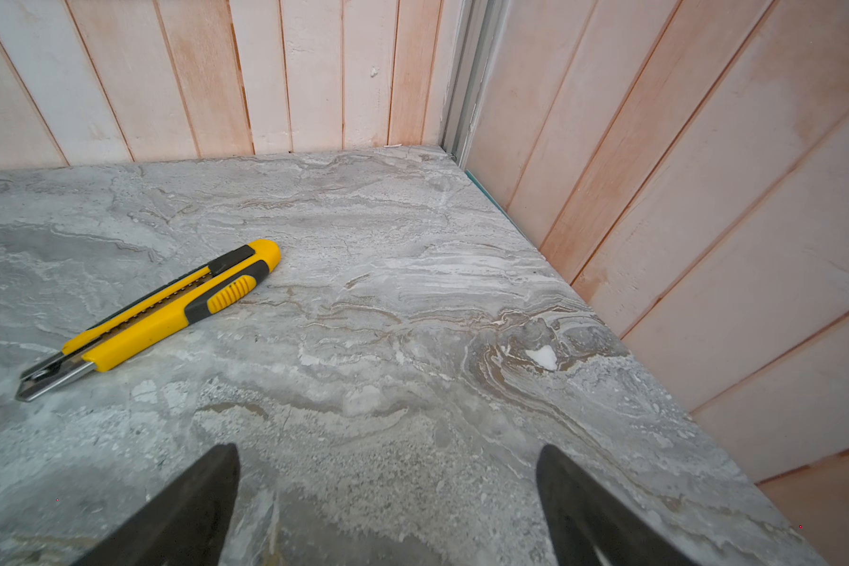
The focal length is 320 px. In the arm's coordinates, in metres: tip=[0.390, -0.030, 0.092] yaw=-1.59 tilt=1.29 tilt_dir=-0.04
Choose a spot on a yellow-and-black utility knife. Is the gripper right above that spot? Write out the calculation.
Yellow-and-black utility knife: pixel (157, 315)
Where the gripper would land: (377, 531)
Gap right in the image ≈ -0.139 m
Gap up in the image ≈ 0.093 m
Image right, in the arm's axes = (cos(yaw), sin(yaw)) = (cos(-1.59), sin(-1.59)) = (-0.019, -1.000)
Image up, in the arm's axes = (-sin(yaw), cos(yaw)) = (1.000, -0.019)
Move = gap right × image right + gap up × image up = -0.139 × (-0.019, -1.000) + 0.093 × (1.000, -0.019) = (0.096, 0.137) m
Target = tip + move = (0.390, -0.030) + (0.096, 0.137) = (0.486, 0.107) m
Distance to move = √(0.096² + 0.137²) = 0.167 m
Lined up (within 0.02 m)? 0.167 ≥ 0.02, so no
